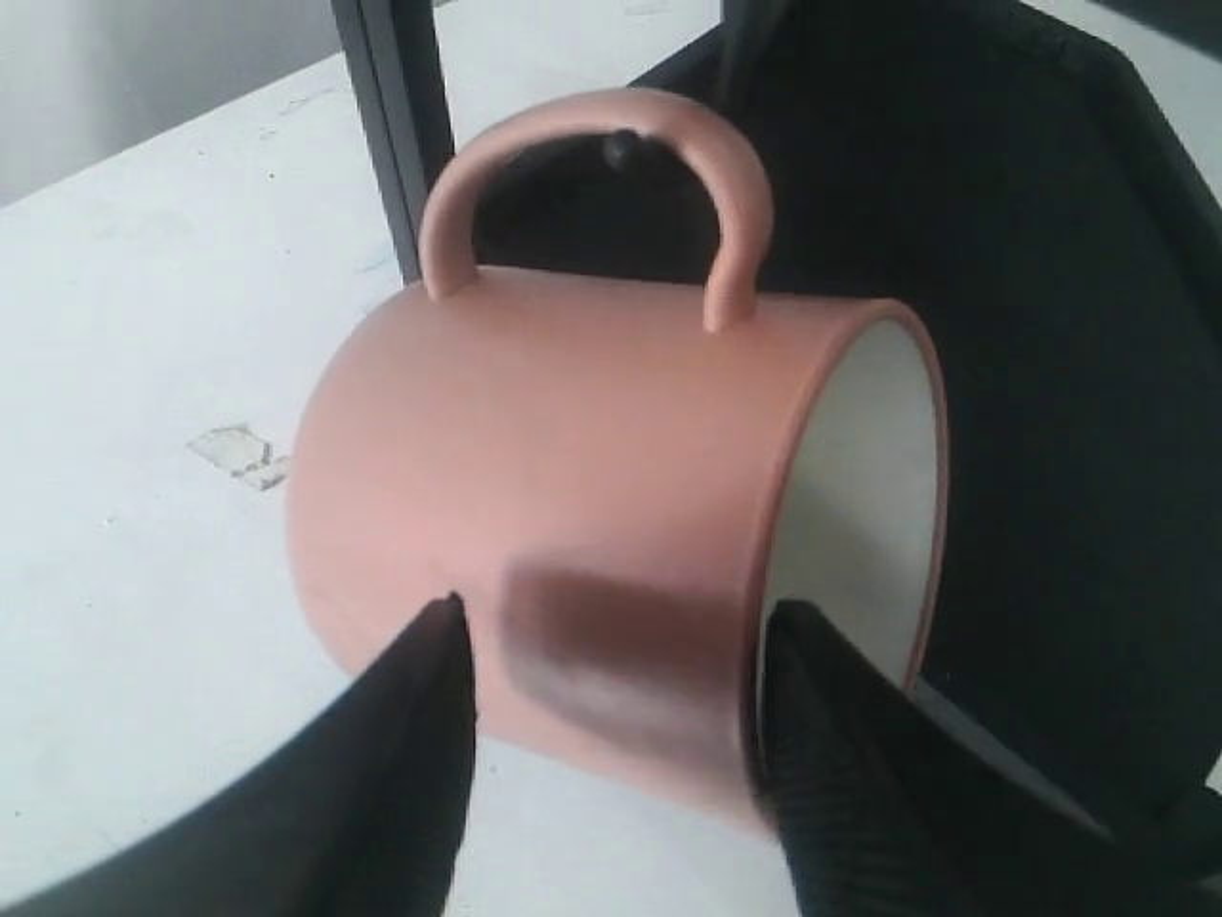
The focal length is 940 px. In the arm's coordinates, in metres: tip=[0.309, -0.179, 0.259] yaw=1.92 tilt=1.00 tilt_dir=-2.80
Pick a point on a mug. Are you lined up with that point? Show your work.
Mug: at (571, 438)
Spot straight below the gripper: (620, 667)
Error right in the image: about -0.006 m
Error up in the image: about 0.030 m
Image right, in the arm's axes = (cos(yaw), sin(yaw)) = (cos(1.92), sin(1.92)) = (-0.342, 0.940)
Image up, in the arm's axes = (-sin(yaw), cos(yaw)) = (-0.940, -0.342)
Move = error right * image right + error up * image up = -0.006 * (-0.342, 0.940) + 0.030 * (-0.940, -0.342) = (-0.026, -0.016) m
New position = tip + move = (0.309, -0.179) + (-0.026, -0.016) = (0.283, -0.195) m
Length of the move = sqrt((-0.026)^2 + (-0.016)^2) = 0.031 m
Lined up (within 0.02 m)? 0.031 >= 0.02, so no
